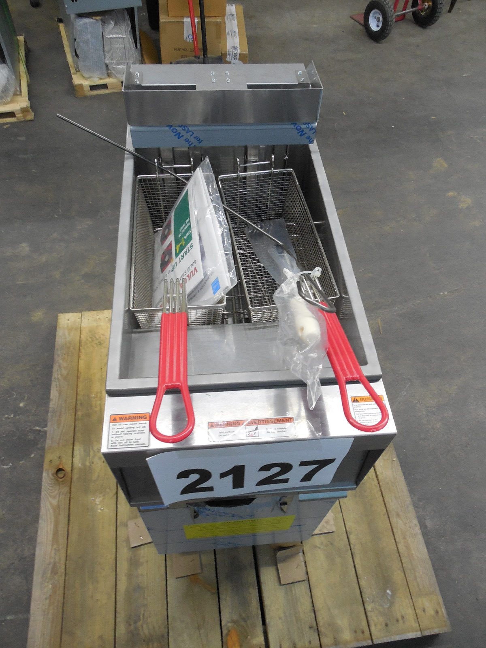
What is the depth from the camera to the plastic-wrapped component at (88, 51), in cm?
273.4
